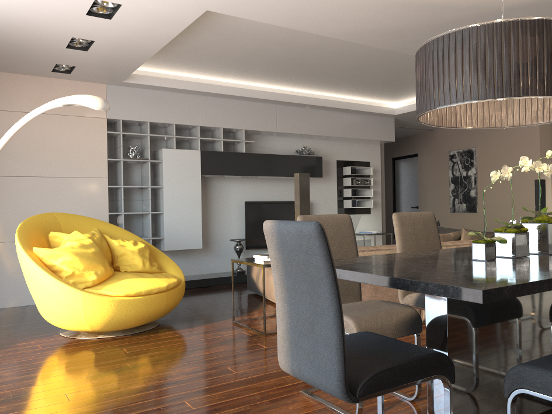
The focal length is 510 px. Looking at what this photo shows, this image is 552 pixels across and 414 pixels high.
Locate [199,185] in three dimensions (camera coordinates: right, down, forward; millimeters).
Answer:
(-984, -282, 6869)

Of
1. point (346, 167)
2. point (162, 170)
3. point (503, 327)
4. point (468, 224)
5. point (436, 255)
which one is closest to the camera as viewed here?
point (503, 327)

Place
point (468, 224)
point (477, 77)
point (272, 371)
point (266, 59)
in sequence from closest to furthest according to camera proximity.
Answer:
1. point (477, 77)
2. point (272, 371)
3. point (266, 59)
4. point (468, 224)

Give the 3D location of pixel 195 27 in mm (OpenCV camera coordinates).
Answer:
(-731, -1658, 4864)

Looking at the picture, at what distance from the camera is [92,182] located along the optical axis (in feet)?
20.5

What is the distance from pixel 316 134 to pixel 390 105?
5.01ft

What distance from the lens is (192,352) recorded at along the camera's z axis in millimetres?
3704

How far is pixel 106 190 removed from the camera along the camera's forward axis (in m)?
6.32

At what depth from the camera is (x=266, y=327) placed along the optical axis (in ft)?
14.3

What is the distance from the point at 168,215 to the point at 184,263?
0.83 metres

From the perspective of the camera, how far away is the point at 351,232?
9.67 feet

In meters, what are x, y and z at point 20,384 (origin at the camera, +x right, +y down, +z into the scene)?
(-1.49, 1.04, 3.22)

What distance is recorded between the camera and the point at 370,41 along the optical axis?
4.59m

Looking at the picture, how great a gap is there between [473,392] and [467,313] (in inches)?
13.2

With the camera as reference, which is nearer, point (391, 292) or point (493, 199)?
point (391, 292)

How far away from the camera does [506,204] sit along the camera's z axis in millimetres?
8106

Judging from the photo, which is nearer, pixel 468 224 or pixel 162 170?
pixel 162 170

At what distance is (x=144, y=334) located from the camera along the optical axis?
434cm

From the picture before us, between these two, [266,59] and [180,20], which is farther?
[266,59]

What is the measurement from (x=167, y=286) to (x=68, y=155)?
2499 millimetres

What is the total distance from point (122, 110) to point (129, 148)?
0.45m

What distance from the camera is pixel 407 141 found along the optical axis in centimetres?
1079

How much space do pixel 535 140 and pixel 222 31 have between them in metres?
5.21
